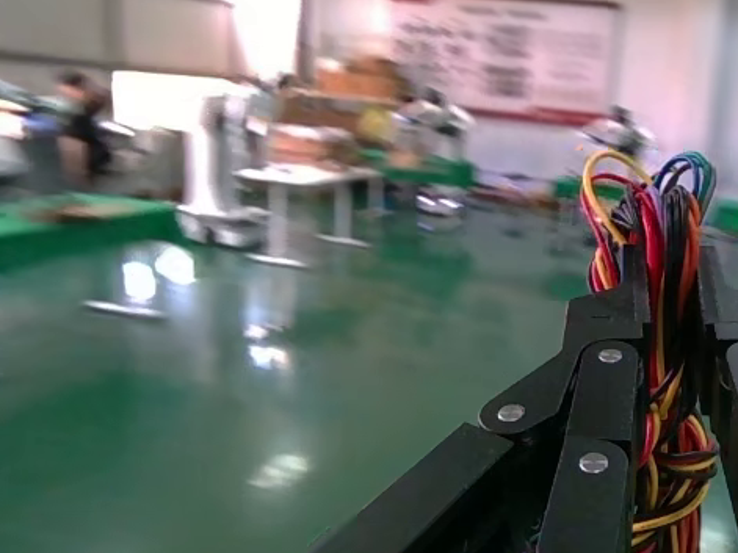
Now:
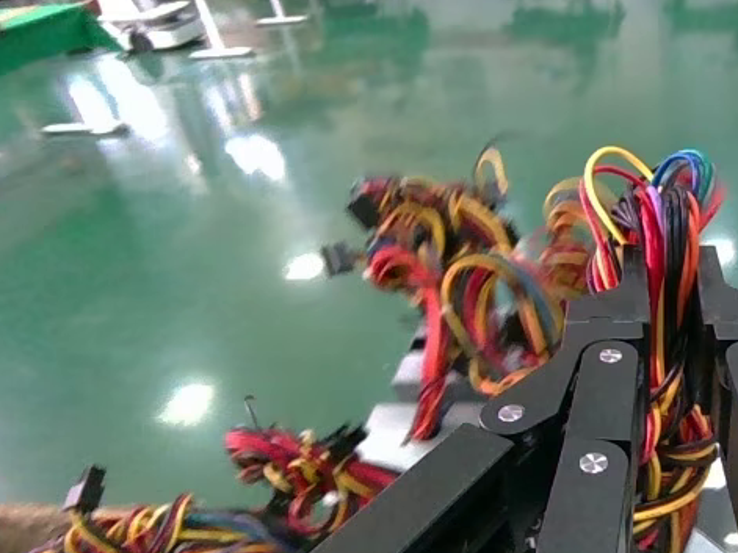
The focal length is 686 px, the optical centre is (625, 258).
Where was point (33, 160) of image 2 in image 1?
[63, 333]
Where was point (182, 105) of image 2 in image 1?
[221, 299]
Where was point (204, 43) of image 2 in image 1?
[265, 249]
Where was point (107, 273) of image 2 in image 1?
[82, 473]
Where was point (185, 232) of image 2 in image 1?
[178, 442]
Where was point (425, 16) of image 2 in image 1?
[470, 257]
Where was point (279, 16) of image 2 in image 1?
[340, 236]
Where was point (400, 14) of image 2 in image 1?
[448, 252]
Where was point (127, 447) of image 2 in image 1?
out of view
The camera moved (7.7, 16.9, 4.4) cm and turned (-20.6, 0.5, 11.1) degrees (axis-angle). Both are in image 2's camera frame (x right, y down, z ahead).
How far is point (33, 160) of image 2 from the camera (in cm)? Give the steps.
In image 1: (63, 333)
Lens distortion: too large to triangulate
Depth by eye: about 339.9 cm
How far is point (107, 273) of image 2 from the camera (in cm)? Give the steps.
In image 1: (82, 473)
Lens distortion: too large to triangulate
Depth by eye: about 246.1 cm
